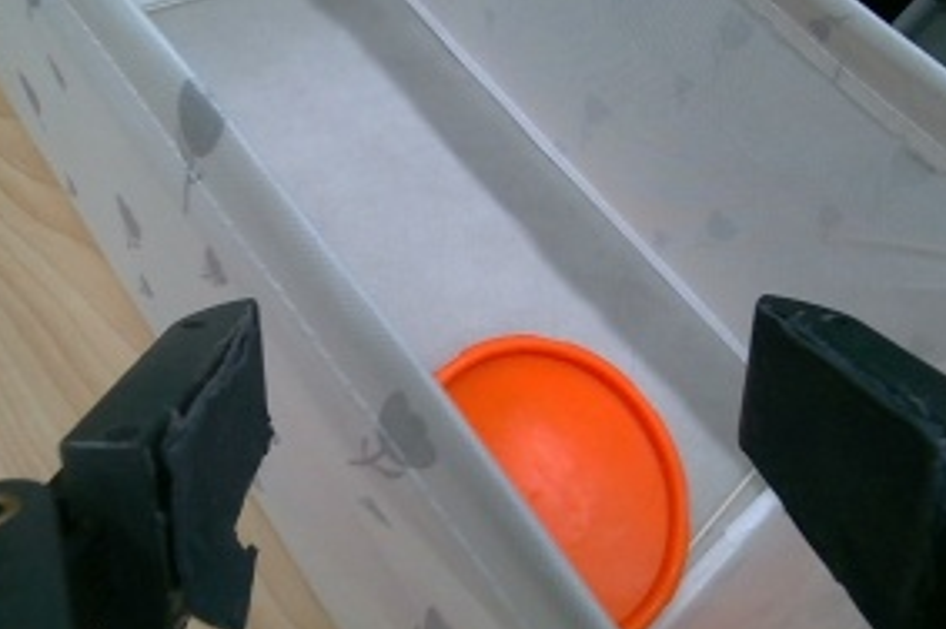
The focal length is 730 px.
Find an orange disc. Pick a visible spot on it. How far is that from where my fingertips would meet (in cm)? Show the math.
Where the fingertips would meet: at (500, 346), depth ≈ 11.2 cm
Orange disc: at (583, 470), depth ≈ 35.8 cm
Forward = object depth - fingertip depth = 35.8 - 11.2 = 24.6 cm
Right of the fingertips ≈ 6.1 cm
Down from the fingertips ≈ 7.9 cm
Distance = √(forward² + right² + down²) = √(24.6² + 6.1² + 7.9²) = 26.5 cm
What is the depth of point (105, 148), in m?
0.251
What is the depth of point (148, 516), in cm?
6.5
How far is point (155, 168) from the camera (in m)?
0.211
